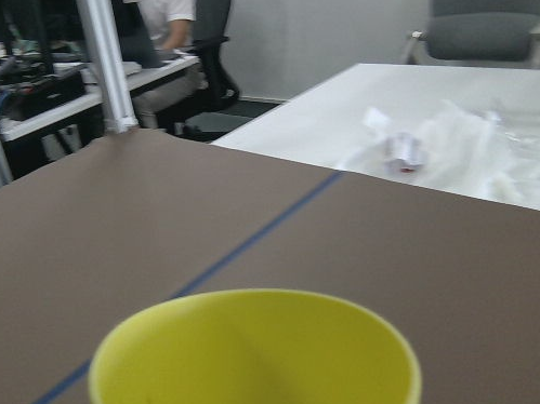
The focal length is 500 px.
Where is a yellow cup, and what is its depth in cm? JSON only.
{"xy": [244, 358], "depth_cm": 14.8}
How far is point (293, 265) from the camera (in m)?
0.42
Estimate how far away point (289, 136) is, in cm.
90.6
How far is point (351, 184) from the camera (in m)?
0.53
